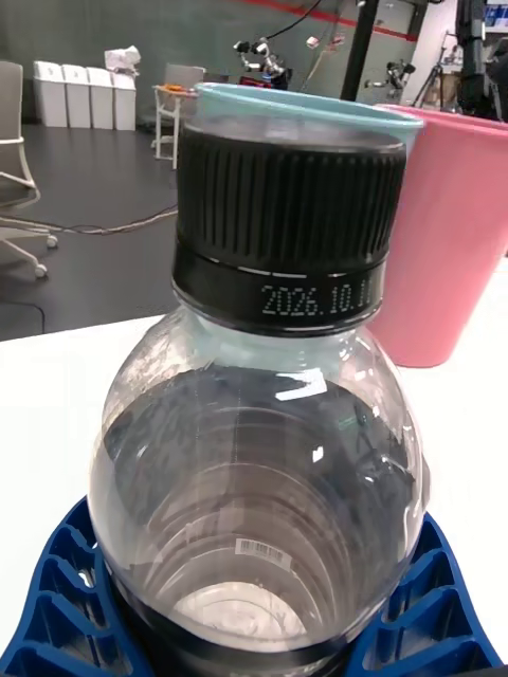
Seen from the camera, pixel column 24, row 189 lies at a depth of 1.98 metres.
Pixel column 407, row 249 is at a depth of 0.36 metres.
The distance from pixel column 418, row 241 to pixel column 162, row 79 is 6.40 metres.
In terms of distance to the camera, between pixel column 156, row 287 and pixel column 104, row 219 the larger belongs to pixel column 104, row 219.
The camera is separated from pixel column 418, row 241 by 0.36 metres.
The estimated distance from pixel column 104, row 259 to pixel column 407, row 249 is 2.28 metres.
